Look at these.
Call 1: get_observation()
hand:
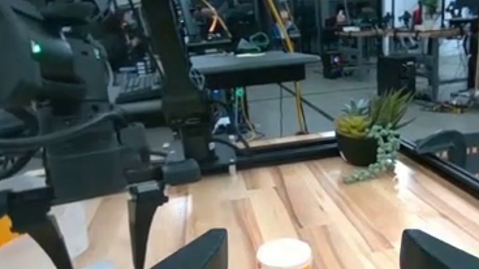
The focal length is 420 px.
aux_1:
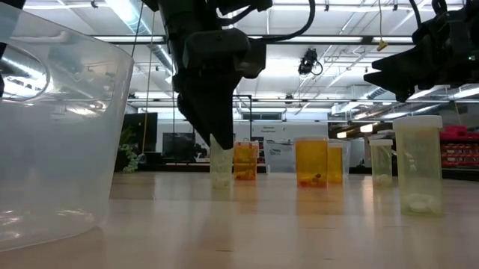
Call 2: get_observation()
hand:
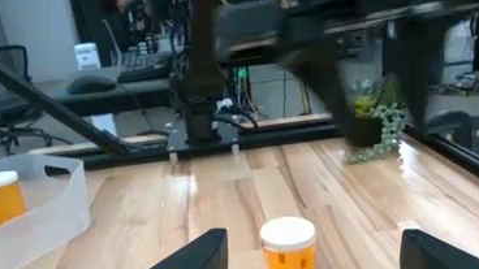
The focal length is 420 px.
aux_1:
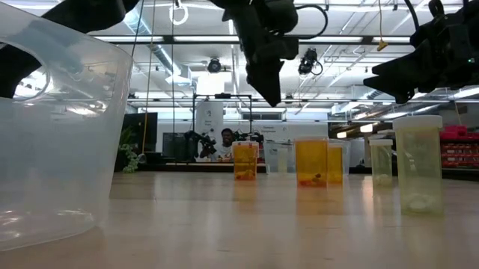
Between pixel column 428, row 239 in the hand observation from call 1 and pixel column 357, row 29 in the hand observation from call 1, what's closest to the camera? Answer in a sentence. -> Measured from the camera, the closer of pixel column 428, row 239 in the hand observation from call 1 and pixel column 357, row 29 in the hand observation from call 1 is pixel column 428, row 239 in the hand observation from call 1.
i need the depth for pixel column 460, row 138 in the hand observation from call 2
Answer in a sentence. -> The z-distance from the camera to pixel column 460, row 138 in the hand observation from call 2 is 65.9 centimetres.
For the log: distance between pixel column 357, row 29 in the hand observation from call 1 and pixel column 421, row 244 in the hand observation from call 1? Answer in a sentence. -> The Euclidean distance from pixel column 357, row 29 in the hand observation from call 1 to pixel column 421, row 244 in the hand observation from call 1 measures 490.4 centimetres.
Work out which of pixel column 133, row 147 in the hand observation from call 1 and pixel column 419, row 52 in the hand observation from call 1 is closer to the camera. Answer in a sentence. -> Comparing pixel column 133, row 147 in the hand observation from call 1 and pixel column 419, row 52 in the hand observation from call 1, the smaller distance from the camera belongs to pixel column 133, row 147 in the hand observation from call 1.
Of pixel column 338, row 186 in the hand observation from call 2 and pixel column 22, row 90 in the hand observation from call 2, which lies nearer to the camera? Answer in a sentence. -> For pixel column 338, row 186 in the hand observation from call 2 versus pixel column 22, row 90 in the hand observation from call 2, closer to the camera is pixel column 338, row 186 in the hand observation from call 2.
